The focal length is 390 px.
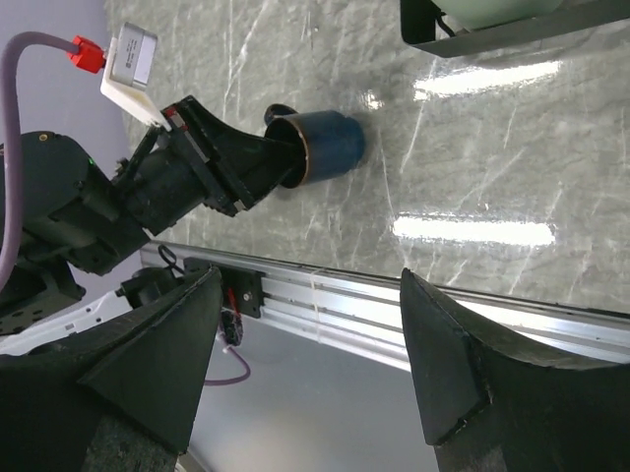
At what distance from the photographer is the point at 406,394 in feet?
1.34

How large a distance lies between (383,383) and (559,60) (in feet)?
1.12

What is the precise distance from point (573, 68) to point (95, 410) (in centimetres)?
31.7

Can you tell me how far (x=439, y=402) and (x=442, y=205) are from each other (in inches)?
10.40

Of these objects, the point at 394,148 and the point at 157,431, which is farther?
the point at 394,148

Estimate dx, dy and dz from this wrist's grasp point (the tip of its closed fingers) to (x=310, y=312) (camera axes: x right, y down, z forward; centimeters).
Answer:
(-1.0, 8.0, 33.6)

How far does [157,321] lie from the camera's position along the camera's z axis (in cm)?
9.6

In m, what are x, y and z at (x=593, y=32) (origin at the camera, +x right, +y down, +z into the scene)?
(0.175, -0.130, 0.247)

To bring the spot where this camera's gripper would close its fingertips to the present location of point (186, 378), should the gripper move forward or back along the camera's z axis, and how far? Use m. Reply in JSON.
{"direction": "back", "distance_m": 0.035}

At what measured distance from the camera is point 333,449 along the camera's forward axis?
0.51m

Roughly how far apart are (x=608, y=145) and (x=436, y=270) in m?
0.16

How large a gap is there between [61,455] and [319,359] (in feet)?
1.46

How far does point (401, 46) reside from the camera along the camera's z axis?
1.102 feet

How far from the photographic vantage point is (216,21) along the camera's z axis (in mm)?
496

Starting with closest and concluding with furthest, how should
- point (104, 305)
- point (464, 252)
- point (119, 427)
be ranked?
1. point (119, 427)
2. point (464, 252)
3. point (104, 305)

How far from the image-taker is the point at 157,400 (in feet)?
0.31

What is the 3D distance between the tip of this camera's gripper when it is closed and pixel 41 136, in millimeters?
191

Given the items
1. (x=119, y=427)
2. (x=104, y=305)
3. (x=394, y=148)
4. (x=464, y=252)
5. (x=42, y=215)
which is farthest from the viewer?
(x=104, y=305)

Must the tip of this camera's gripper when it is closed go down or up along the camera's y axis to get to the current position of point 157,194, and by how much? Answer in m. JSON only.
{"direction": "up", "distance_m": 0.048}

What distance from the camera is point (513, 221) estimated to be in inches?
11.95

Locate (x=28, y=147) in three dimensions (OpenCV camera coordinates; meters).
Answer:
(-0.170, -0.050, 0.221)

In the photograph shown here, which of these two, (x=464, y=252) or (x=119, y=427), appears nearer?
(x=119, y=427)

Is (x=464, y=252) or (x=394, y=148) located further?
(x=394, y=148)

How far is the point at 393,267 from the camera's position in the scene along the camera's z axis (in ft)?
1.28

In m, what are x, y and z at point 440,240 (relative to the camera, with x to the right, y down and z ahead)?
(0.106, 0.006, 0.349)

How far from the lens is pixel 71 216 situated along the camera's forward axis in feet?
0.75

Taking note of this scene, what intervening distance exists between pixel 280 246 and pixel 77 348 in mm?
425
